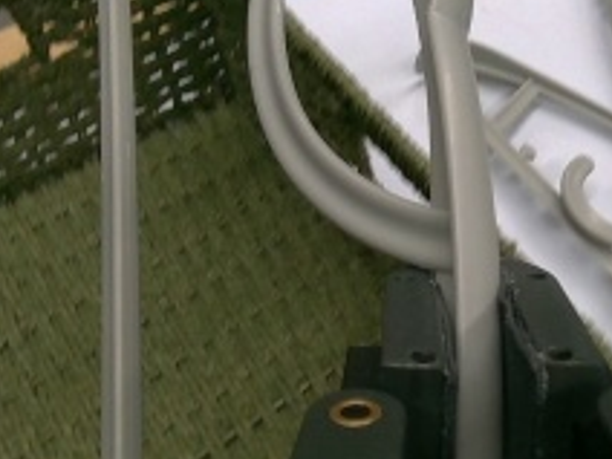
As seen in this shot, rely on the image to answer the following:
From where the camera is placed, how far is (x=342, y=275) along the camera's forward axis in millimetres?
309

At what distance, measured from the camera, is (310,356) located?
288 mm

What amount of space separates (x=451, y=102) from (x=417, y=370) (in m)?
0.071

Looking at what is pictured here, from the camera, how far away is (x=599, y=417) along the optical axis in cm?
6.6

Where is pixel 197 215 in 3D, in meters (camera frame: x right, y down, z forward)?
(-0.054, -0.007, 0.338)

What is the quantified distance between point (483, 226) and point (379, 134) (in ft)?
0.384

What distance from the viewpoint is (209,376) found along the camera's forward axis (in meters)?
0.288

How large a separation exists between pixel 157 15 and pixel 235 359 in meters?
0.176

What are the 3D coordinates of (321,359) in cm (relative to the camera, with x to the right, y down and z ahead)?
(0.8, 6.0, 28.6)

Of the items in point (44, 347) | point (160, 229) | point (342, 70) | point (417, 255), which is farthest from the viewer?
point (160, 229)

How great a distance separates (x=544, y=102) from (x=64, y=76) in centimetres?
26.5

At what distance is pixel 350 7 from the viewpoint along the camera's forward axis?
43.4cm

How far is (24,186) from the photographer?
355 millimetres

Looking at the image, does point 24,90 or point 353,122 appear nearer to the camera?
point 353,122

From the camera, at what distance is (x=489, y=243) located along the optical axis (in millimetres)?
105

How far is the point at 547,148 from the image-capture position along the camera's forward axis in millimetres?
353

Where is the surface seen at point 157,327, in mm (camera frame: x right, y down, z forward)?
(-68, 46, 304)

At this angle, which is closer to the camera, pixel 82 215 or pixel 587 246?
pixel 587 246

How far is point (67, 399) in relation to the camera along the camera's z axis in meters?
0.288

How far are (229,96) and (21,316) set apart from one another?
0.533 ft

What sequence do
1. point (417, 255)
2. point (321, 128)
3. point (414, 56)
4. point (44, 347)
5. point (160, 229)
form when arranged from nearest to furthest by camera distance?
point (417, 255)
point (321, 128)
point (44, 347)
point (160, 229)
point (414, 56)
